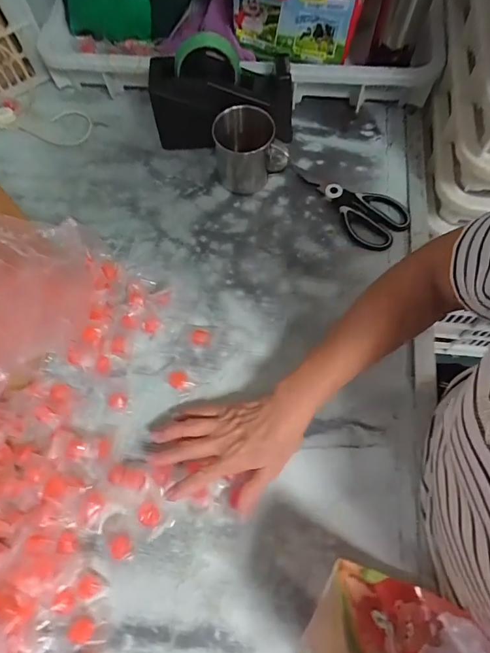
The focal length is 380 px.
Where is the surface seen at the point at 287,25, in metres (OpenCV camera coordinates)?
(0.058, -0.417, 0.567)

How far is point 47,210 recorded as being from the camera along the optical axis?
601 mm

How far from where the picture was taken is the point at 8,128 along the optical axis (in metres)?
0.655

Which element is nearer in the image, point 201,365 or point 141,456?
point 141,456

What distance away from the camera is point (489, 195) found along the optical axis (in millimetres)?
536

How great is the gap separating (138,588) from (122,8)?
77.9 centimetres

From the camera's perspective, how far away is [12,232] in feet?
1.422

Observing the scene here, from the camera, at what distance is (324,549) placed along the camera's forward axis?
15.12 inches

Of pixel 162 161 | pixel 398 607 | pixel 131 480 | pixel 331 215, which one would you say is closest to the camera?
pixel 398 607

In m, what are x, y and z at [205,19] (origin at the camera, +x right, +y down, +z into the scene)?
(-0.060, -0.463, 0.617)

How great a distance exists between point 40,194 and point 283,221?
377 millimetres

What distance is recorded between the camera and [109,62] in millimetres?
599

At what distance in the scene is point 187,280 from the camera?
20.45 inches

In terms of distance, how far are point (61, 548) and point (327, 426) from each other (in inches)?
12.11

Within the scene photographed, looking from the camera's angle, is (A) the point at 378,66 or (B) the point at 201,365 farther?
(A) the point at 378,66

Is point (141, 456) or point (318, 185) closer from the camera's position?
point (141, 456)

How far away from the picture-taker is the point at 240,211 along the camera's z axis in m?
0.567

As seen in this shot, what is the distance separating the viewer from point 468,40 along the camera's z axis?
53.6 centimetres

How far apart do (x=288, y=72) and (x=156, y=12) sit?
0.267m

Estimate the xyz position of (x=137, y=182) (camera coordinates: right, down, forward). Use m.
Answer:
(-0.165, -0.219, 0.602)

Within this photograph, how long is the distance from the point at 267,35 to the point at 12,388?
60.4 cm

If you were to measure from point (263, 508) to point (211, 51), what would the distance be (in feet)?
1.862

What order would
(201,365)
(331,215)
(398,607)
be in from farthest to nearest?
1. (331,215)
2. (201,365)
3. (398,607)
